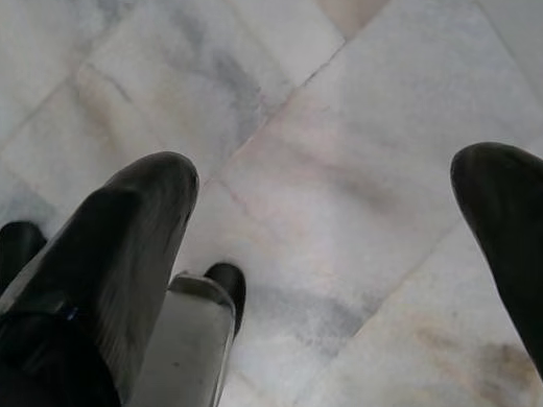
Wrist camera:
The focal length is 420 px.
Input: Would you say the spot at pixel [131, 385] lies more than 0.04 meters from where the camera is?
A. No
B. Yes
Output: B. Yes
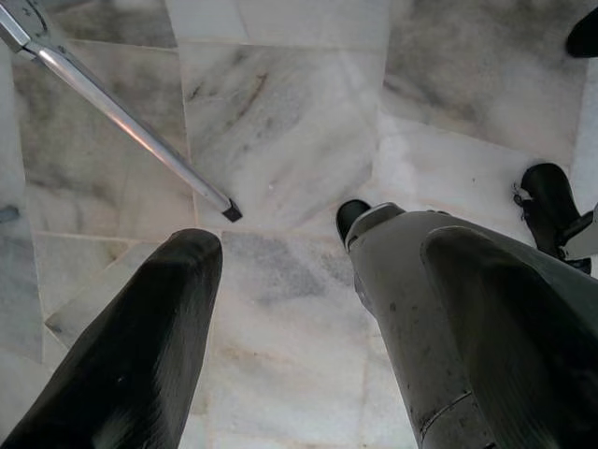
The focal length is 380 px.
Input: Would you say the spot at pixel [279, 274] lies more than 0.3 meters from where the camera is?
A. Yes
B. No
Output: A. Yes
